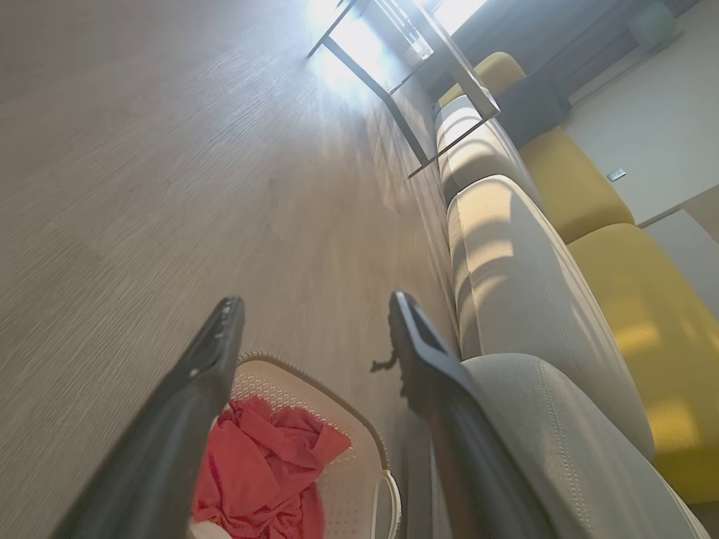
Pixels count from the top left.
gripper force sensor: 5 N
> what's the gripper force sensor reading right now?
5 N
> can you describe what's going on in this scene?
the camera is looking down at a wooden-looking floor in a room, with two gripper fingers reaching in from the bottom. a basket with some cloth in it sits between the fingers, and a long sofa with back cushions runs along the right side. there's a table with thin metal legs near the top, where bright light reflects off the floor.
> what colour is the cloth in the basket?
the cloth is red.
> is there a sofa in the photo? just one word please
yes
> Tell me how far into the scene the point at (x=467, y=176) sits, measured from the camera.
Around 1907 mm.
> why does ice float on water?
ice floats because it's less dense than liquid water.
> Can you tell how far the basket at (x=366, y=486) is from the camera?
Approximately 544 mm.
